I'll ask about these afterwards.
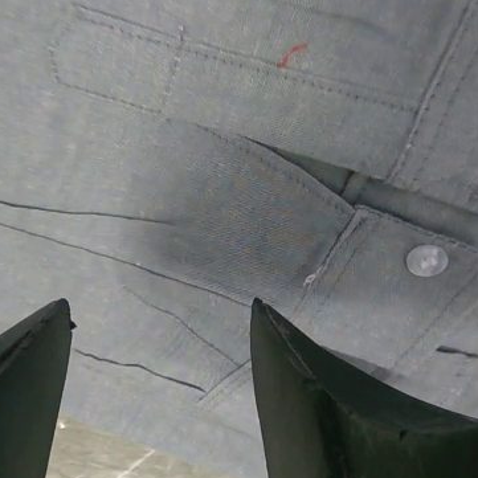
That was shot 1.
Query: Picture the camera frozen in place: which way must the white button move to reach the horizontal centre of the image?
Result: left
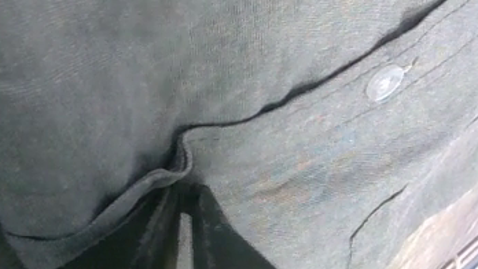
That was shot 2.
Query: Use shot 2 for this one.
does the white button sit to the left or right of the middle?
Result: right
